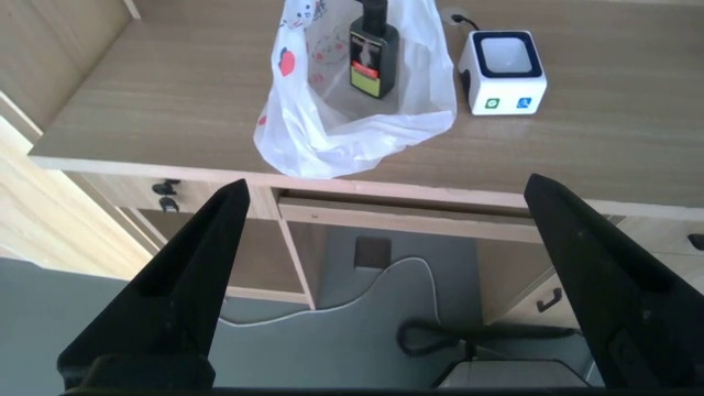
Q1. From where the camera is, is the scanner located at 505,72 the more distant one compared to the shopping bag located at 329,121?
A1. Yes

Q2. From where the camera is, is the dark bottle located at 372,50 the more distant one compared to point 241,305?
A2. No

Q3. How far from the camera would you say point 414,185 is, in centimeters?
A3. About 46.5 cm

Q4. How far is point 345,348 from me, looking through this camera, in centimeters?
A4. About 104.1 cm

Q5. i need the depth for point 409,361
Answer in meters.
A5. About 1.018 m

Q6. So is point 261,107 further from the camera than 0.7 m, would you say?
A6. No

